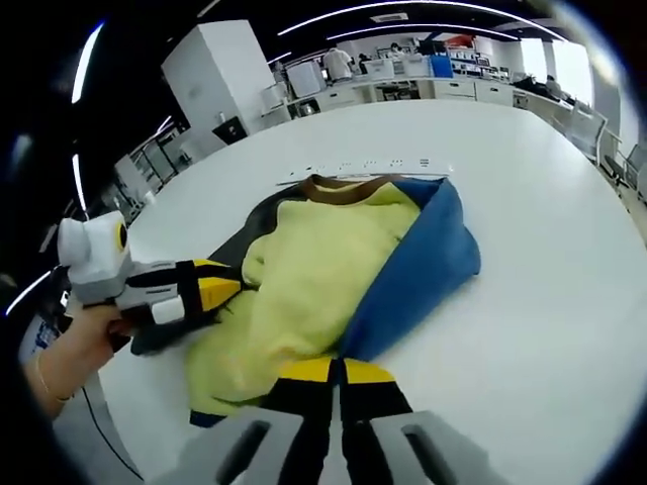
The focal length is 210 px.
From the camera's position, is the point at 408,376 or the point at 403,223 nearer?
the point at 408,376

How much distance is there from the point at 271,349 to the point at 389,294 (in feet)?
0.268

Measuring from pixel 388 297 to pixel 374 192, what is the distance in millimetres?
154

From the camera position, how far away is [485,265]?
0.504 ft

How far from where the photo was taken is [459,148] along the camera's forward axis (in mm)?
288

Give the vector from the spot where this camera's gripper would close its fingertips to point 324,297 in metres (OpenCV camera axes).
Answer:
(-0.018, -0.032, 0.003)

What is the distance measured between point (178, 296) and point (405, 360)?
189 millimetres

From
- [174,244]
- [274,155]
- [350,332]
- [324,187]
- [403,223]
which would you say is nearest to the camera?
[350,332]

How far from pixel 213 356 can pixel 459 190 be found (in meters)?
0.322

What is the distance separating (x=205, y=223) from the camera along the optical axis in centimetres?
37.6

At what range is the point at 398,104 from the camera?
22.36 inches

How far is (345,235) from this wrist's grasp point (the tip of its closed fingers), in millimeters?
77

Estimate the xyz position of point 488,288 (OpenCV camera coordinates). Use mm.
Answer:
(127, 24, 141)

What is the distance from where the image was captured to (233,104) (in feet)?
5.898

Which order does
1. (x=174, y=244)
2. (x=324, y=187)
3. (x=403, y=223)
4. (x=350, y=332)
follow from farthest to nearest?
(x=174, y=244)
(x=324, y=187)
(x=403, y=223)
(x=350, y=332)

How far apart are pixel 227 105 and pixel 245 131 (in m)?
0.445

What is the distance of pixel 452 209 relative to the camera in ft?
0.510

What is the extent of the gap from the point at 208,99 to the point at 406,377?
308.3cm

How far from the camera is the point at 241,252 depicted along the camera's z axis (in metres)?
0.260

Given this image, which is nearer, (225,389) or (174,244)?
(225,389)

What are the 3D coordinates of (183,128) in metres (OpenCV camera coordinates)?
(-2.223, -1.934, 2.105)

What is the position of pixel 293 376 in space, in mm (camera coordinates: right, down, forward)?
(-18, 52, 84)

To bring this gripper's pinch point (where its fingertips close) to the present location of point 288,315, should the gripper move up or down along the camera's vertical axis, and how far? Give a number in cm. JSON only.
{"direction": "up", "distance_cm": 1.9}

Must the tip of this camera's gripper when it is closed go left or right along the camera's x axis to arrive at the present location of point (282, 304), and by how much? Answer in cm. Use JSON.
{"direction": "left", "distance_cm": 4.5}

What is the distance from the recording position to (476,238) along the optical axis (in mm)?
173

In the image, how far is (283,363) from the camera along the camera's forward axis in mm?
121

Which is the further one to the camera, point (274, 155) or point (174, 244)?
point (274, 155)
